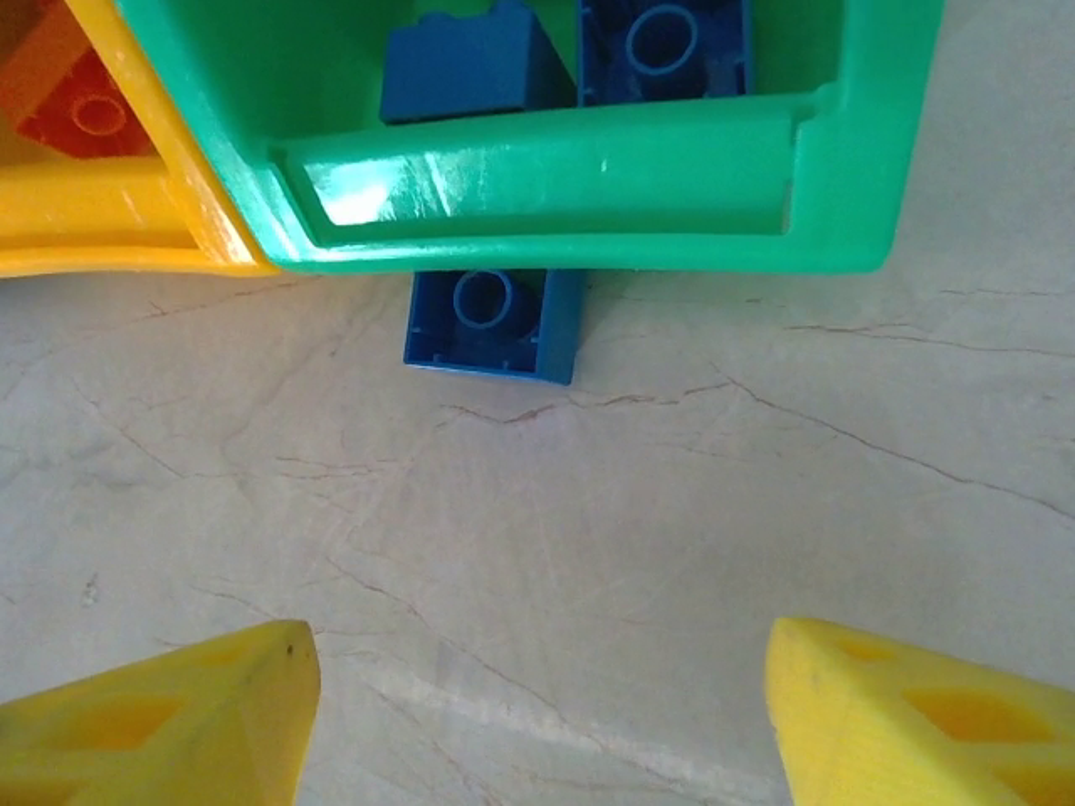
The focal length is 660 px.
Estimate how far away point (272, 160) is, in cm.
12.0
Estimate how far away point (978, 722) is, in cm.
7.0
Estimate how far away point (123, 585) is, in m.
0.201
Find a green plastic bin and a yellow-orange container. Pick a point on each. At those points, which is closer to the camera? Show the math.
Green plastic bin: pixel (781, 177), depth ≈ 9.8 cm
Yellow-orange container: pixel (146, 214), depth ≈ 14.5 cm
Depths: 9.8 < 14.5
Closer: green plastic bin
